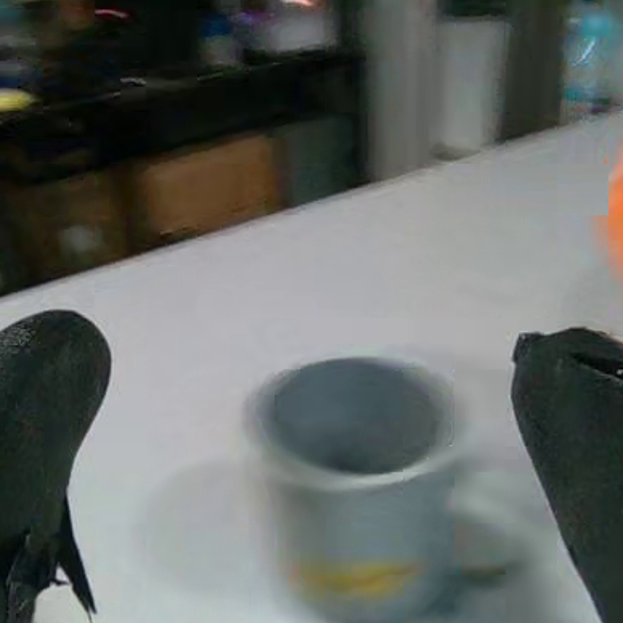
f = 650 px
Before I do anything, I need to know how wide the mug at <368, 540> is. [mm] around 68 mm
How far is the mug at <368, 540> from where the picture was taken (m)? around 0.228 m
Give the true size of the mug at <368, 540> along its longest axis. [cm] around 10.6 cm
